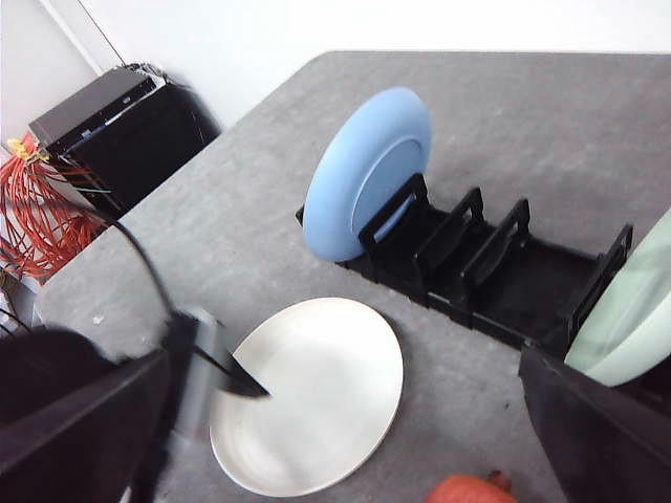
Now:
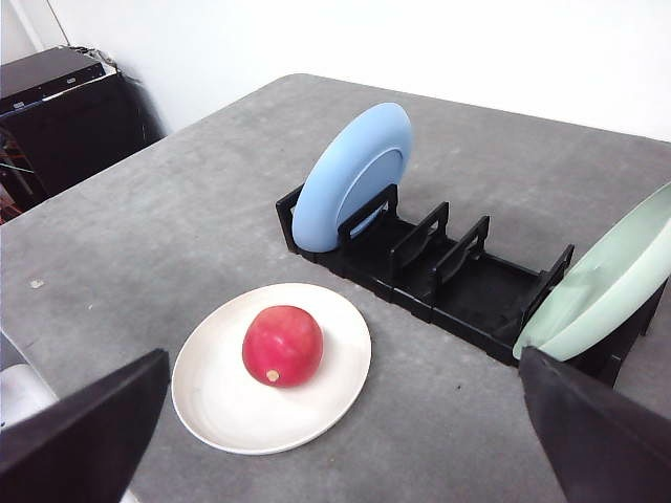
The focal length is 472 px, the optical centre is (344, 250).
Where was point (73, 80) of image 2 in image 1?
[128, 99]
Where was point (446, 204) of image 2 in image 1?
[477, 190]
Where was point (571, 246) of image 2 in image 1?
[629, 227]
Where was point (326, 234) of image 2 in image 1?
[345, 243]
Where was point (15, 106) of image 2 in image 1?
[83, 135]
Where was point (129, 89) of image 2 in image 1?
[181, 96]
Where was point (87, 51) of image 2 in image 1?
[139, 67]
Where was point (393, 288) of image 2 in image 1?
[427, 293]
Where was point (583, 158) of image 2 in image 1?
[653, 96]
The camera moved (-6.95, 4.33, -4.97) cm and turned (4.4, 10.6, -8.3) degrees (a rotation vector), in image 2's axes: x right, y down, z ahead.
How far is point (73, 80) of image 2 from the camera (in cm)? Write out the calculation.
Same point in image 1: (128, 99)
Lens distortion: small
With the camera's turn undone = (128, 99) rotated by (-4.4, -10.6, 8.3) degrees = (44, 86)
Disparity in x = 44 - 73 = -29 px
Pixels from centre = 44 - 344 = -300 px
Depth = (focal length · move right - pixels from centre · move ahead) / disparity = (472 · (-6.95) - (-300) · (-4.97)) / (-29) = (-3280.4 - 1491) / (-29) = -4771.4 / (-29) = 164.5 cm
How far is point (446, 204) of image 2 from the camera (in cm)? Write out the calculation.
Same point in image 1: (477, 190)
Lens distortion: small
With the camera's turn undone = (477, 190) rotated by (-4.4, -10.6, 8.3) degrees = (391, 241)
Disparity in x = 391 - 446 = -55 px
Pixels from centre = 391 - 344 = 47 px
Depth = (focal length · move right - pixels from centre · move ahead) / disparity = (472 · (-6.95) - 47 · (-4.97)) / (-55) = (-3280.4 - (-233.59)) / (-55) = -3046.81 / (-55) = 55.4 cm
